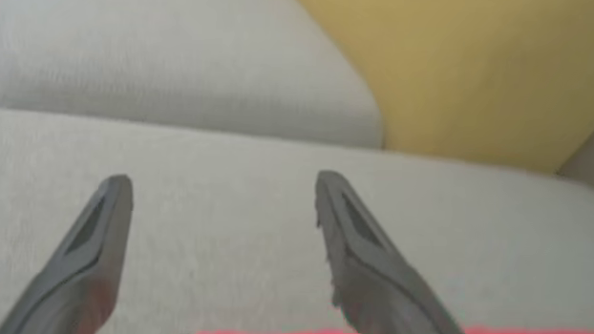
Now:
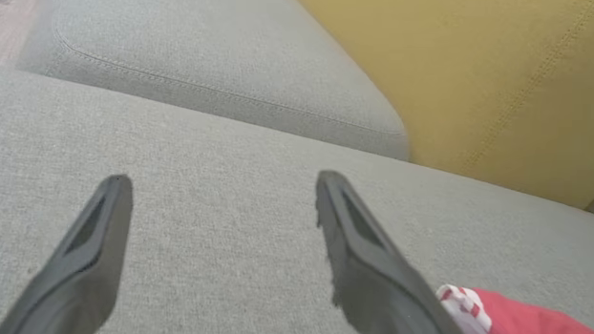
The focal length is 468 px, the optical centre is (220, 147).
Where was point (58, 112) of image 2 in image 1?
[9, 164]
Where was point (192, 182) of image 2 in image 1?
[151, 231]
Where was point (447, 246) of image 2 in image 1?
[412, 261]
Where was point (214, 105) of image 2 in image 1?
[181, 108]
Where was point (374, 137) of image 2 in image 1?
[347, 121]
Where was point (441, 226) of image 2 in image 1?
[407, 236]
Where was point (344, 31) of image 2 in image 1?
out of view
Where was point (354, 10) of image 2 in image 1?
out of view
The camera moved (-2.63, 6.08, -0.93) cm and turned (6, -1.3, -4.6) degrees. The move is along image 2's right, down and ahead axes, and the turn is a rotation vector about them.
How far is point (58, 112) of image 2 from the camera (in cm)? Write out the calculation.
In image 1: (9, 164)
Lens distortion: small
With the camera's turn undone = (9, 164) rotated by (-6, 1.3, 4.6) degrees = (18, 196)
Disparity in y = 196 − 112 = 84 px
Pixels from centre = 196 − 147 = 49 px
Depth = (focal length × move down − pixels from centre × move ahead) / disparity = (468 × 6.08 − 49 × (-0.93)) / 84 = (2845.44 − (-45.57)) / 84 = 2891.01 / 84 = 34.4 cm
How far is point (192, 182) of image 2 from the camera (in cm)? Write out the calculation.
In image 1: (151, 231)
Lens distortion: small
With the camera's turn undone = (151, 231) rotated by (-6, 1.3, 4.6) degrees = (152, 277)
Disparity in y = 277 − 182 = 95 px
Pixels from centre = 277 − 147 = 130 px
Depth = (focal length × move down − pixels from centre × move ahead) / disparity = (468 × 6.08 − 130 × (-0.93)) / 95 = (2845.44 − (-120.9)) / 95 = 2966.34 / 95 = 31.2 cm
